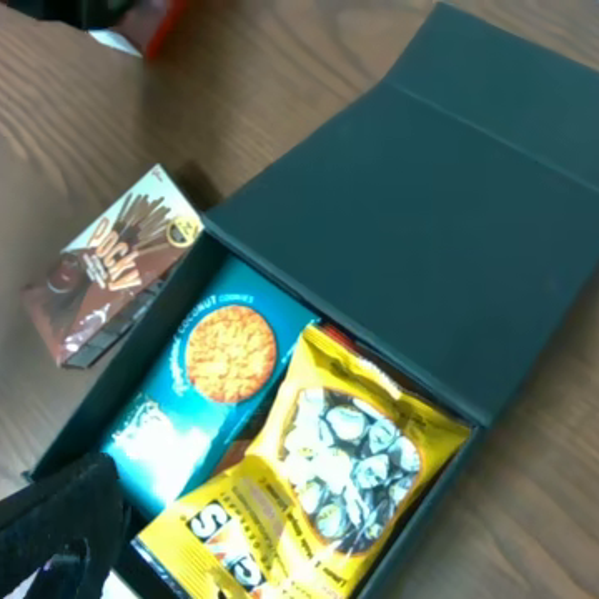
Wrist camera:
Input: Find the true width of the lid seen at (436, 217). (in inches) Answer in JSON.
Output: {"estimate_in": 7.8}
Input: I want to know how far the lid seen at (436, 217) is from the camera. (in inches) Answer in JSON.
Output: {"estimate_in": 13.0}
